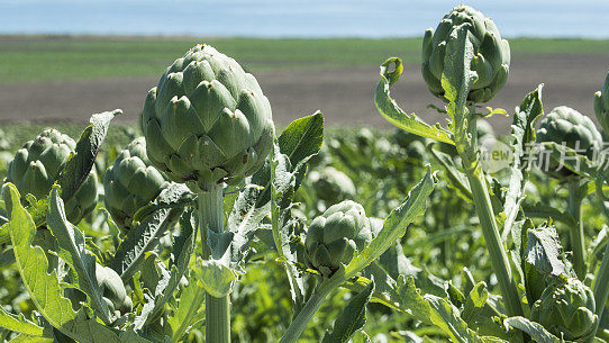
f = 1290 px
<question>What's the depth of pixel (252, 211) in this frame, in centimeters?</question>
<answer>111.1 centimetres.</answer>
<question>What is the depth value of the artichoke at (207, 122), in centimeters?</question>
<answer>101.1 centimetres.</answer>
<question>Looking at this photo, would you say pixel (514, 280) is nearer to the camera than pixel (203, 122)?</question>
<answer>No.</answer>
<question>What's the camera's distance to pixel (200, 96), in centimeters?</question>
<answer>100.9 centimetres.</answer>
